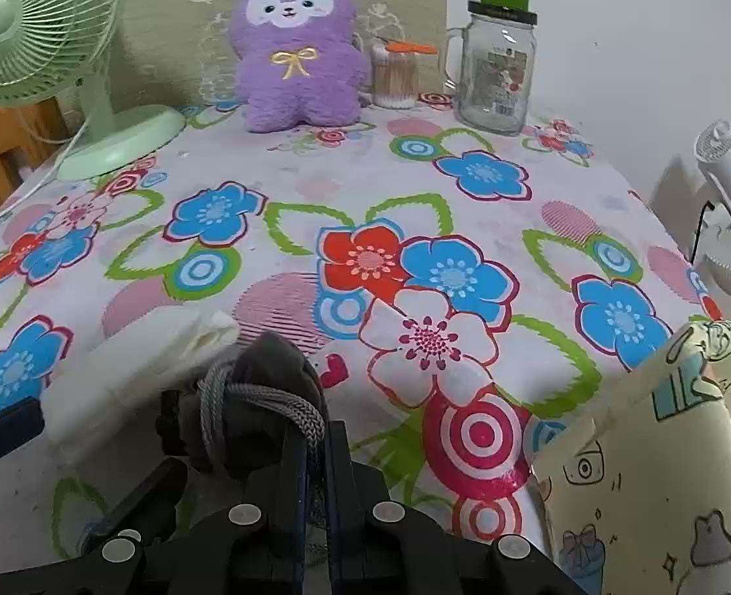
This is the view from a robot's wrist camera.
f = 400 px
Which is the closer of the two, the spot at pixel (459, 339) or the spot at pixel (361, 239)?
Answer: The spot at pixel (459, 339).
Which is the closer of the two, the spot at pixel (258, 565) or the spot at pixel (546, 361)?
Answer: The spot at pixel (258, 565).
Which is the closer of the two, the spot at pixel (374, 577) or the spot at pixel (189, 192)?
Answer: The spot at pixel (374, 577).
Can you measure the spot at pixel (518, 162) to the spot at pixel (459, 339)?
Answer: 22.7 centimetres.
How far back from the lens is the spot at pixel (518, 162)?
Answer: 34.0 centimetres.
